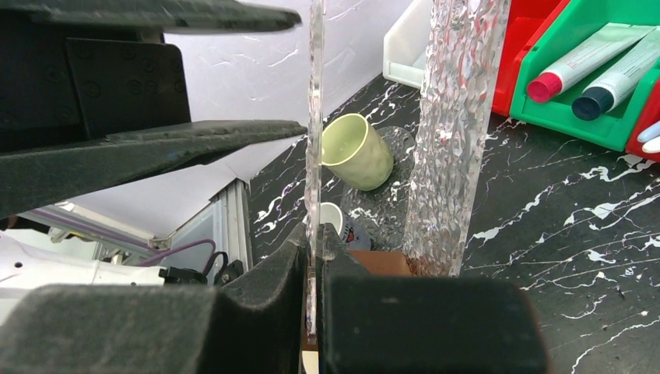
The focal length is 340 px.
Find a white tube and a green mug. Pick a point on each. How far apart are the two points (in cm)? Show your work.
White tube: at (617, 35), depth ≈ 38.4 cm
Green mug: at (356, 153), depth ≈ 44.2 cm
Difference in the image plane ≈ 32.4 cm
Depth difference = 44.2 - 38.4 = 5.8 cm
Distance = √(difference in the image plane² + depth difference²) = √(32.4² + 5.8²) = 32.9 cm
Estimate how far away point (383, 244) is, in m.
0.46
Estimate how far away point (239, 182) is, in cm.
76.6
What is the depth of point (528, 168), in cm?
39.3
